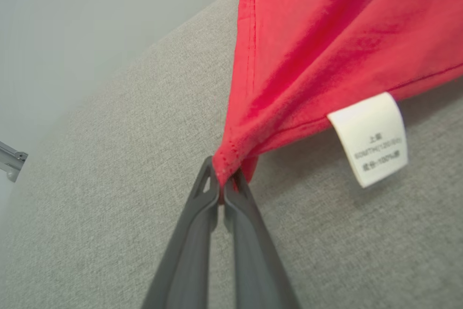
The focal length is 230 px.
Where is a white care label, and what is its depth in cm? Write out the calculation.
Pixel: (369, 138)
Edge pixels: (358, 102), (391, 173)
Size in pixels = sqrt((391 - 358)^2 + (173 - 102)^2) = 78 px
Real size: about 3.1 cm
Distance = focal length * real size / size in pixels = 230 * 3.1 / 78 = 9.1 cm
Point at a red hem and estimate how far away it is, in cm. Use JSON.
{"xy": [226, 164], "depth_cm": 9.7}
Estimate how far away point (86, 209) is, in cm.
19.0
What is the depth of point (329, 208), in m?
0.110
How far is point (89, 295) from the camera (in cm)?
14.5
